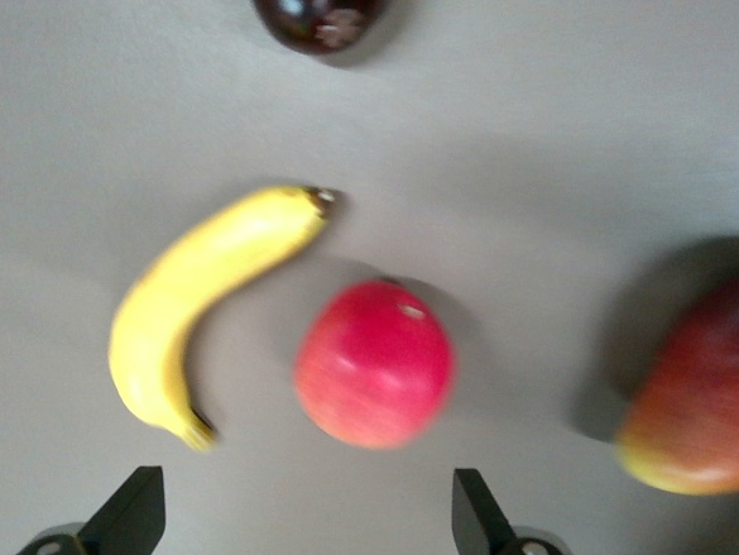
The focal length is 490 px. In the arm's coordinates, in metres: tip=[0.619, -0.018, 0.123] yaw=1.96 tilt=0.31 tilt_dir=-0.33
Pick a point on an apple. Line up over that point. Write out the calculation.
Apple: pixel (375, 363)
Spot straight below the gripper: (342, 409)
Offset right in the picture ≈ 0.015 m
Offset up in the picture ≈ 0.023 m
Picture right, in the arm's axes = (cos(yaw), sin(yaw)) = (cos(1.96), sin(1.96)) = (-0.379, 0.925)
Picture up, in the arm's axes = (-sin(yaw), cos(yaw)) = (-0.925, -0.379)
Move = offset right × picture right + offset up × picture up = 0.015 × (-0.379, 0.925) + 0.023 × (-0.925, -0.379) = (-0.027, 0.005) m
Goal = tip + move = (0.619, -0.018) + (-0.027, 0.005) = (0.592, -0.013) m
Length of the move = √((-0.027)² + 0.005²) = 0.027 m
Lined up to begin with (within 0.02 m)? 0.027 ≥ 0.02, so no
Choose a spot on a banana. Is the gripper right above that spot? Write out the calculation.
Banana: pixel (274, 221)
Spot straight below the gripper: (342, 409)
Offset right in the picture ≈ -0.039 m
Offset up in the picture ≈ 0.076 m
Picture right, in the arm's axes = (cos(yaw), sin(yaw)) = (cos(1.96), sin(1.96)) = (-0.379, 0.925)
Picture up, in the arm's axes = (-sin(yaw), cos(yaw)) = (-0.925, -0.379)
Move = offset right × picture right + offset up × picture up = -0.039 × (-0.379, 0.925) + 0.076 × (-0.925, -0.379) = (-0.056, -0.065) m
Goal = tip + move = (0.619, -0.018) + (-0.056, -0.065) = (0.563, -0.083) m
Length of the move = √((-0.056)² + (-0.065)²) = 0.086 m
Lined up (within 0.02 m)? 0.086 ≥ 0.02, so no
